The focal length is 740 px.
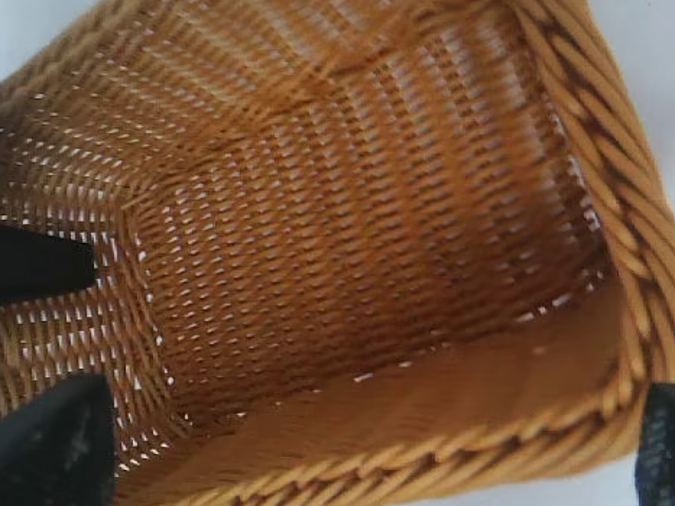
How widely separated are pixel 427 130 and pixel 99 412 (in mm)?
224

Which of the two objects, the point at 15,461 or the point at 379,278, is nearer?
the point at 15,461

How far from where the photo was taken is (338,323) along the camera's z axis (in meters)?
0.337

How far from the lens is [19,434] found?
0.323ft

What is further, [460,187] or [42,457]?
[460,187]

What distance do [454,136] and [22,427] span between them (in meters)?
0.236

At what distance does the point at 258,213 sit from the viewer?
371 millimetres

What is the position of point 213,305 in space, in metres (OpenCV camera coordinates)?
(-0.063, 0.027, 0.381)

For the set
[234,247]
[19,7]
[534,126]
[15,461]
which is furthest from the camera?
[19,7]

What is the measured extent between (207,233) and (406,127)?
0.412ft

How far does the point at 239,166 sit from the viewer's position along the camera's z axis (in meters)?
0.378

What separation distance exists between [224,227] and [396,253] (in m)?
0.104

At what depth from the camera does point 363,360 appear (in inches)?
12.88

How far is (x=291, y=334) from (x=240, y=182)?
0.083 m

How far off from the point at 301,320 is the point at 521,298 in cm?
10.9

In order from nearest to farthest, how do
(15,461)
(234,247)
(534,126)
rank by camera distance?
(15,461)
(534,126)
(234,247)

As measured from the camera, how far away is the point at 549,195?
0.925ft

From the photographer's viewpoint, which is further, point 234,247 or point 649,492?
point 234,247

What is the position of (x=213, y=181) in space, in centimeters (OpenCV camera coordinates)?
(-6.4, -3.7, 38.4)

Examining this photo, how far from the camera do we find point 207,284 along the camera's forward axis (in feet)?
1.257

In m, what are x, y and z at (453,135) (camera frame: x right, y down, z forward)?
(0.048, -0.049, 0.307)

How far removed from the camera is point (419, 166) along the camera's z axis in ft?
1.036

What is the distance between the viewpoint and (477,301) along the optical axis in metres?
0.298
